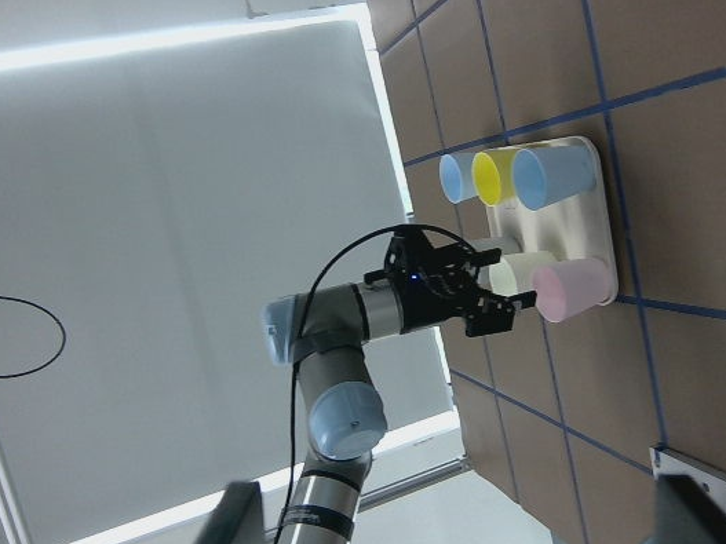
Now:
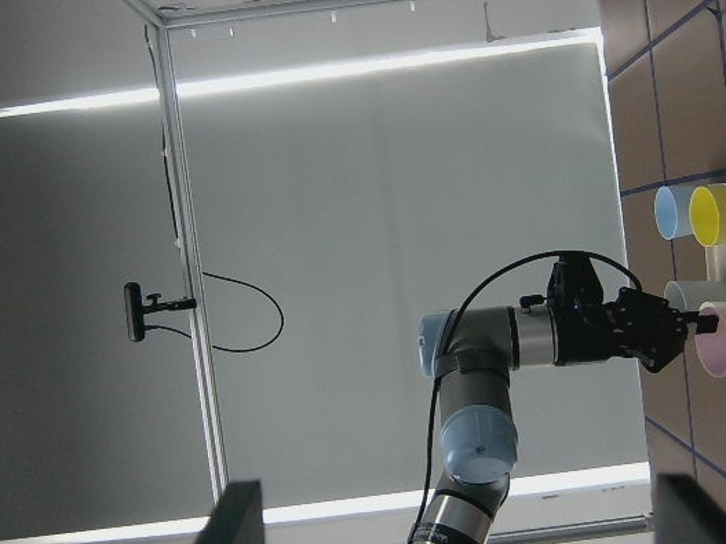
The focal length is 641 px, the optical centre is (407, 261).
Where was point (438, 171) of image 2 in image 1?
[215, 156]
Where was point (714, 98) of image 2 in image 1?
[480, 70]
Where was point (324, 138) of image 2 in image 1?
[79, 128]
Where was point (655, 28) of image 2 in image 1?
[419, 5]
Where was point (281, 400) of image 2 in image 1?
[69, 423]
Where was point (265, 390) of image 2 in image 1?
[47, 417]
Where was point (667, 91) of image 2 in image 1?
[437, 65]
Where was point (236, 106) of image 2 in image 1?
out of view
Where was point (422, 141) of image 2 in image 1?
[193, 125]
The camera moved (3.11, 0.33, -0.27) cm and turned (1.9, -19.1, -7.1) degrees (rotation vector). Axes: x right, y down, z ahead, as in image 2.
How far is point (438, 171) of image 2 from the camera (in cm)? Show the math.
In image 1: (215, 156)
Lens distortion: small
With the camera's turn undone = (215, 156) rotated by (-1.9, 19.1, 7.1) degrees = (446, 172)
Parallax in x = 446 − 438 = 8 px, too small to triangulate
Depth by eye ≈ 226.3 cm
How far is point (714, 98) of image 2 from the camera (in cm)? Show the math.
In image 1: (480, 70)
Lens distortion: small
With the camera's turn undone = (480, 70) rotated by (-1.9, 19.1, 7.1) degrees = (737, 99)
Parallax in x = 737 − 714 = 23 px
Pixels from centre = 737 − 407 = 330 px
Depth = (focal length × move right − pixels from centre × move ahead) / parallax = (641 × 3.11 − 330 × (-0.27)) / 23 = (1993.51 − (-89.1)) / 23 = 2082.61 / 23 = 90.5 cm
